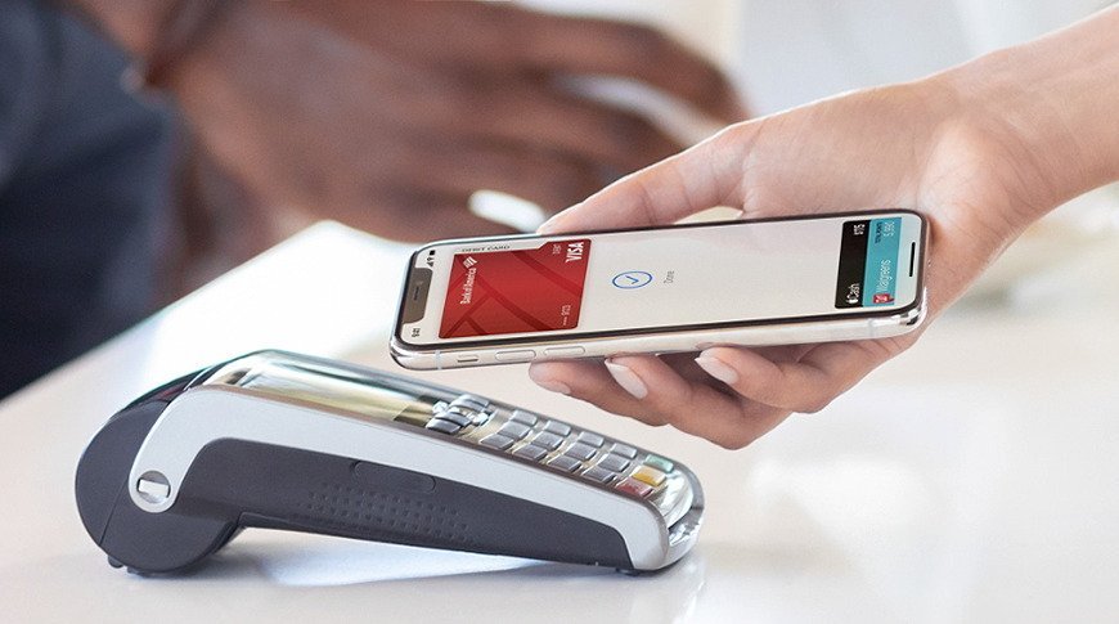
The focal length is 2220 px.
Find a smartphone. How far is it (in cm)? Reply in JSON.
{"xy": [661, 291], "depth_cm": 61.7}
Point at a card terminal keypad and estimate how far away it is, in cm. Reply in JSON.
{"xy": [552, 444], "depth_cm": 59.0}
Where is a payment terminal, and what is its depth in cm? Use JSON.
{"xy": [369, 470], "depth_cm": 57.5}
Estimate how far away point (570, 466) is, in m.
0.579
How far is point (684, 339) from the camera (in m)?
0.595
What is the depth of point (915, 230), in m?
0.626
